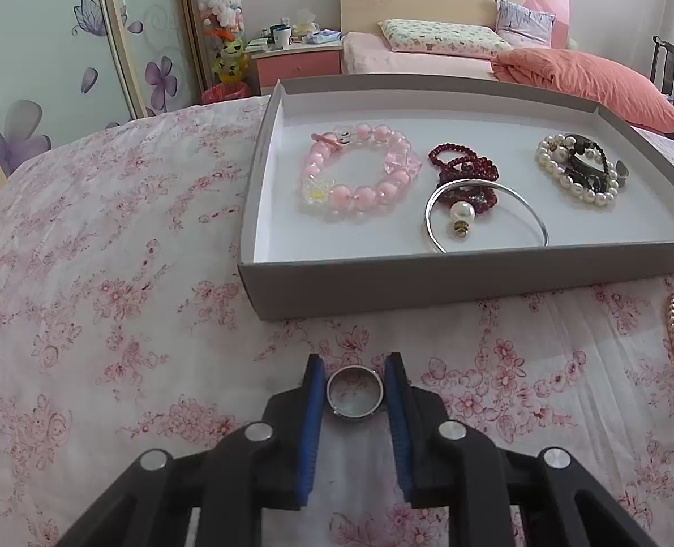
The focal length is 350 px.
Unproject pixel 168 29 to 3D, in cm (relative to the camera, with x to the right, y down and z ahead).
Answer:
(-89.6, -127.4, 132.1)

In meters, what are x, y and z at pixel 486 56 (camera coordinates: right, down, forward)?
(0.729, -1.099, 1.377)

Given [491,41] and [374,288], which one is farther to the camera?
[491,41]

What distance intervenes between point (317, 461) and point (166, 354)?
80 millimetres

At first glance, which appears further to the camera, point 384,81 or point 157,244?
point 384,81

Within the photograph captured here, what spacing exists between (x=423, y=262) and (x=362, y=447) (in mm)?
68

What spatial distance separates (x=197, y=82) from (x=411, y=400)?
230.4 centimetres

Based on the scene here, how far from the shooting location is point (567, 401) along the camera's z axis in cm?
11.2

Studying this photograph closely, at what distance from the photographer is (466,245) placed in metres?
0.168

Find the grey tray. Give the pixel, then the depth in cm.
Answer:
(469,276), 12.9 cm

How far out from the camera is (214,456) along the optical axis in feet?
0.219

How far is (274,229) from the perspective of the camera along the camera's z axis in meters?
0.180

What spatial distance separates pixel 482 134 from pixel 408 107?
0.222ft

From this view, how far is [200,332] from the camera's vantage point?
0.143 m

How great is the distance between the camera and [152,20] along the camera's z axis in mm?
1144

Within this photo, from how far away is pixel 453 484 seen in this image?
0.205 feet

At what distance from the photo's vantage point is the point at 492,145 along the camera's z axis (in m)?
0.235

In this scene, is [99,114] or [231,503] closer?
[231,503]

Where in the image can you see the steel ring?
(355, 392)
